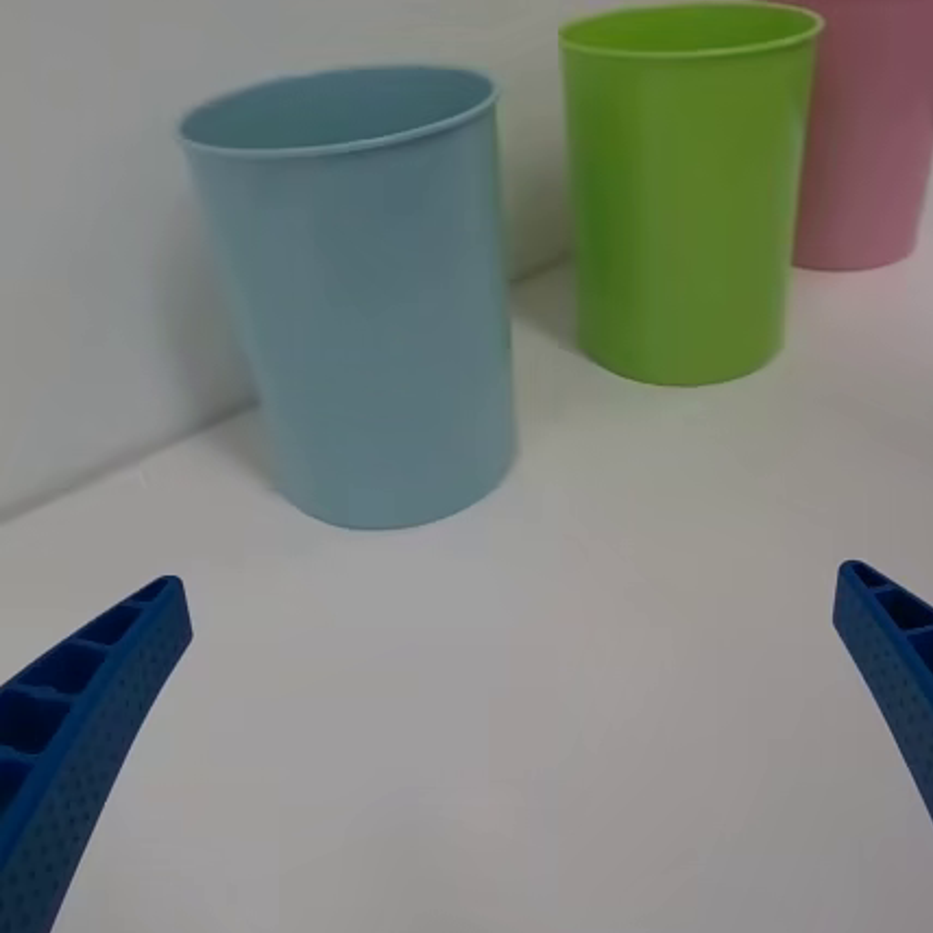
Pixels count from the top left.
Input: Looking at this photo, what's the depth of the lime green bin located at (685, 158), in mm? Roughly is fine.
Output: 502
Input: Figure out whether the light blue bin located at (360, 258) or the pink bin located at (883, 59) is nearer the camera.
Output: light blue bin
Input: How wide must the gripper open to fit around the lime green bin located at (685, 158), in mm? Roughly is fine.
Output: 142
